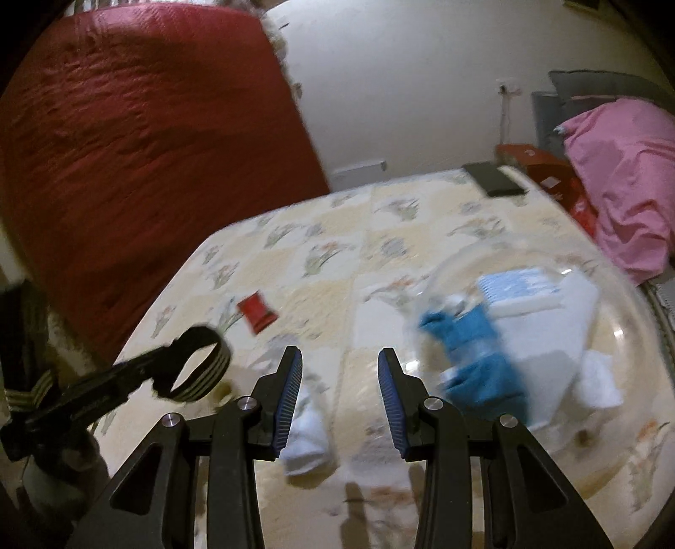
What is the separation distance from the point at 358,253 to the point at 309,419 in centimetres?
22.8

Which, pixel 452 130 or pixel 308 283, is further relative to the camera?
pixel 452 130

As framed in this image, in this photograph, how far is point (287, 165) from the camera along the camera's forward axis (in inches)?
54.22

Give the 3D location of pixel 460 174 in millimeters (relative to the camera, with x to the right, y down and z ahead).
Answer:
(243, -222, 440)

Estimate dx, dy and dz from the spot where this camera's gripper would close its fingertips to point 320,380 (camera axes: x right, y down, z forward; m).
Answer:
(-0.016, 0.045, 0.088)

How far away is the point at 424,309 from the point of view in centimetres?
23.7

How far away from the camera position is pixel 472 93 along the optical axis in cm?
110.1

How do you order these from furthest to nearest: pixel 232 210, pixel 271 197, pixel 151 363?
pixel 271 197
pixel 232 210
pixel 151 363

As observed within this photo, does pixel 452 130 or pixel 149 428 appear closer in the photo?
pixel 149 428

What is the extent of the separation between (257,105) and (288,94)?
433mm

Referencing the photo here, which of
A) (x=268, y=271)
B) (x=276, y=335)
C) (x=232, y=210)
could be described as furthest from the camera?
(x=232, y=210)

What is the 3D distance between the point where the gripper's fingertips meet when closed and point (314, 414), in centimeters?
7.7

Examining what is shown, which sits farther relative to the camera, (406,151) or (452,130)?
(406,151)

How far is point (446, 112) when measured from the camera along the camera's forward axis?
1254 mm

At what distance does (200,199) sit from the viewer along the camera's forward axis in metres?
0.830

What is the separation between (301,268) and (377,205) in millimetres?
181

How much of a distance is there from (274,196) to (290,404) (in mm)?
1304

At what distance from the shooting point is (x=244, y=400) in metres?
0.076

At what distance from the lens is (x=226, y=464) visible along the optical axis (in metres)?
0.050

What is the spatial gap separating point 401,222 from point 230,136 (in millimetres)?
1015

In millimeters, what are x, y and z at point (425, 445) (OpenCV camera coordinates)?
(25, 45, 61)

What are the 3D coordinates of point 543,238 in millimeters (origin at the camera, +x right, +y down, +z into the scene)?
(251, -58, 240)

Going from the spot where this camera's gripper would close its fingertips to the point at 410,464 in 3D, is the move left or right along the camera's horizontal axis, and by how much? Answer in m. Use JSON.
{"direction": "right", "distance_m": 0.047}

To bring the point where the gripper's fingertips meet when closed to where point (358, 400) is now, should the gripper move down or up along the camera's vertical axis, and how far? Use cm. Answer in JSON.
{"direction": "down", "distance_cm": 5.3}

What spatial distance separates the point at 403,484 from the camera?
130 mm

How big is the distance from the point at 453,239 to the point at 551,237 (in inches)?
5.28

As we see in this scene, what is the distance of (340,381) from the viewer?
0.687ft
